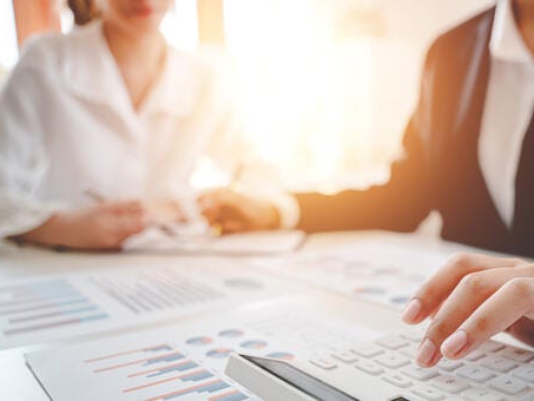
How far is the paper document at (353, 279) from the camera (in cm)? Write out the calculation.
Edge pixels: (258, 262), (424, 283)
True size ≈ 23.7 cm
Size in pixels = √((424 − 258)² + (283 − 262)²) = 167 px
Focal length ≈ 550 px
Distance from the camera = focal length × true size / size in pixels = 550 × 23.7 / 167 = 78.1 cm
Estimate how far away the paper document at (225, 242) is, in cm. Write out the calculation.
Edge pixels: (128, 240), (303, 242)
True size ≈ 31.2 cm
Size in pixels = √((303 − 128)² + (242 − 240)²) = 175 px
Distance from the camera = focal length × true size / size in pixels = 550 × 31.2 / 175 = 98.1 cm
